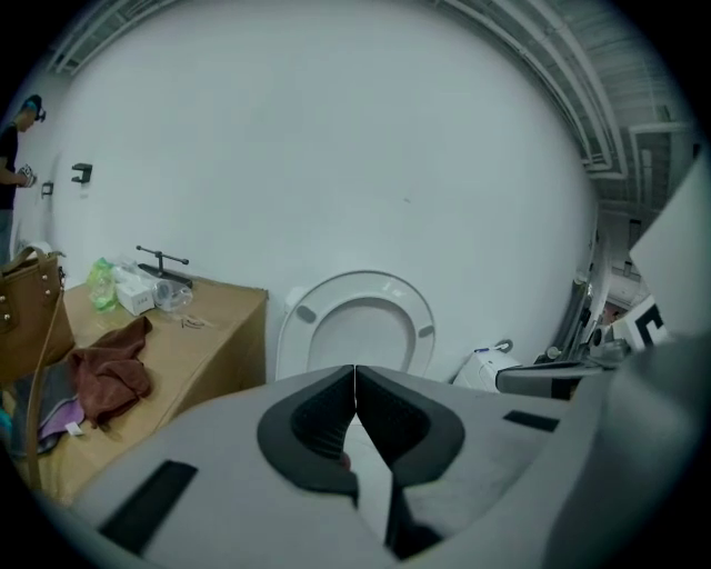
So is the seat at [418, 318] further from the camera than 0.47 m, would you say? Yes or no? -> no
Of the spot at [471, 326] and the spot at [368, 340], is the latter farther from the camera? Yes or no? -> no
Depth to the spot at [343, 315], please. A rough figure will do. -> approximately 0.33 m
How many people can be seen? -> Just one
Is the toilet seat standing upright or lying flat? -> It is standing upright, leaning against the wall.
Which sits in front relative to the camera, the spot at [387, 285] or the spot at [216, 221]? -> the spot at [387, 285]
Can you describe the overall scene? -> A gripper points towards a plain white wall with a pale toilet seat and lid in front of it. On the left, a brown surface holds a bag, some cloths and plastic packaging, and someone stands in the background. Pipes run along the ceiling, and there is assorted equipment on the right.
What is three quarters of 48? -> Three quarters of 48 is 36.
